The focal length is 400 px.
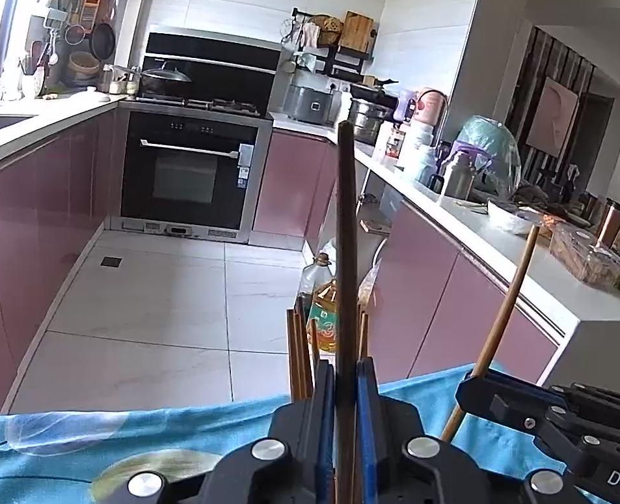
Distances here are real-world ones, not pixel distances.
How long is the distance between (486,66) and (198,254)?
1.850 metres

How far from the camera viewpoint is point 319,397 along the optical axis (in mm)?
99

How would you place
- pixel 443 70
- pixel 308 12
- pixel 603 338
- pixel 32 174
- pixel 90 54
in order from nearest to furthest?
pixel 603 338
pixel 32 174
pixel 443 70
pixel 90 54
pixel 308 12

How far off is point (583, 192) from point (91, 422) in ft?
10.477

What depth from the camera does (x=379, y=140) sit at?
198.3cm

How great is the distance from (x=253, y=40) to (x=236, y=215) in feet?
3.896

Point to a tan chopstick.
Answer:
(507, 305)

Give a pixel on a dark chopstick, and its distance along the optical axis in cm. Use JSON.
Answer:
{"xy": [348, 252], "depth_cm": 11.1}

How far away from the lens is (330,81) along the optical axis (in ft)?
8.718

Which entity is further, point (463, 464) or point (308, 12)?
point (308, 12)

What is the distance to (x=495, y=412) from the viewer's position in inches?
6.33

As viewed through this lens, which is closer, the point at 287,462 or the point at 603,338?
the point at 287,462

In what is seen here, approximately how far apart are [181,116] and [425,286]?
5.496ft

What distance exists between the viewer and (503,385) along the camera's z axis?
0.546ft

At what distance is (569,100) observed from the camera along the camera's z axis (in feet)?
10.274

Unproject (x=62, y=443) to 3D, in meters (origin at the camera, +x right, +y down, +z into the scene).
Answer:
(-0.229, 0.168, 0.282)

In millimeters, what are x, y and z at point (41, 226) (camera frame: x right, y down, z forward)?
(-993, -104, 1233)

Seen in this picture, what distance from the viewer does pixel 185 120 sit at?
83.40 inches

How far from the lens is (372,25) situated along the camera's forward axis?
2548 millimetres
